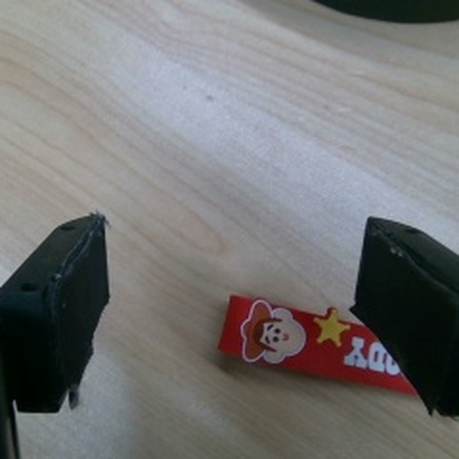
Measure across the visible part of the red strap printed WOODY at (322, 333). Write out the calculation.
True span ≈ 1.7 cm
Opposite edges: (315, 373), (327, 311)
Apparent span = √((327 − 315)² + (373 − 311)²) = 63 px
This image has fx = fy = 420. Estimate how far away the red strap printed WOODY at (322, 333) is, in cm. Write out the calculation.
Distance from the camera = focal length × true span ÷ apparent span = 420 × 1.7 ÷ 63 = 11.3 cm
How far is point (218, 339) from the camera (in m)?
0.13
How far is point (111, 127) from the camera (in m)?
0.14
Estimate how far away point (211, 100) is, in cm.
14.3
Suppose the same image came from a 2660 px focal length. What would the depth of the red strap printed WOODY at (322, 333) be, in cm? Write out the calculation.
Distance from the camera = focal length × true span ÷ apparent span = 2660 × 1.7 ÷ 63 = 71.8 cm
